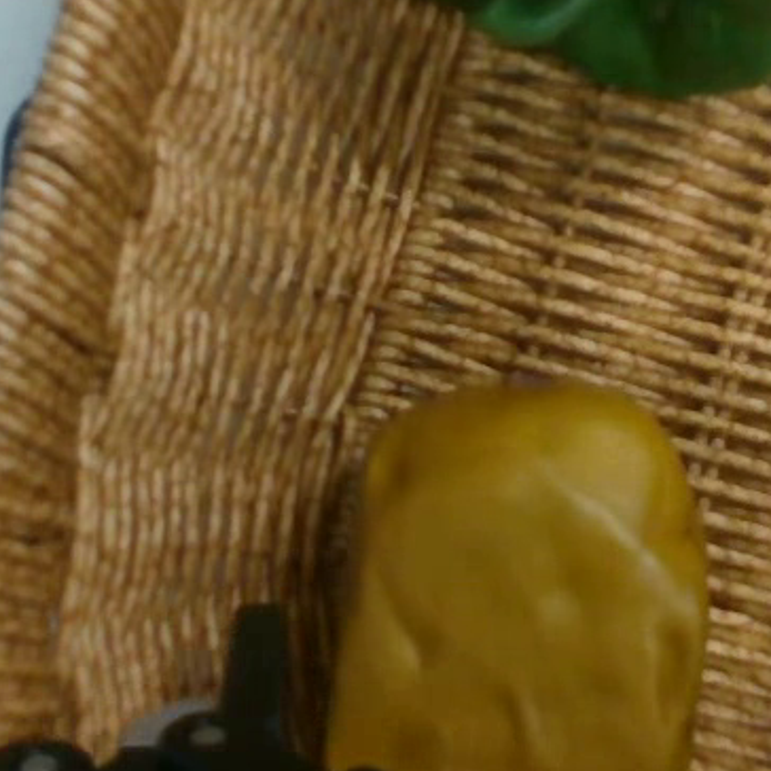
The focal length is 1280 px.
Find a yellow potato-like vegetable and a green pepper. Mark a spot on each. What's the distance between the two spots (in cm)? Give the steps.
Yellow potato-like vegetable: pixel (520, 678), depth ≈ 17.5 cm
Green pepper: pixel (674, 1), depth ≈ 19.2 cm
Offset in the image plane ≈ 10.1 cm
Depth offset = 19.2 − 17.5 = 1.7 cm
Straight-line distance = √(offset in the image plane² + depth offset²) = √(10.1² + 1.7²) = 10.2 cm
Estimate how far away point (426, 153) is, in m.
0.23
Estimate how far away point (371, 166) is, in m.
0.23
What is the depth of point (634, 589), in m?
0.17
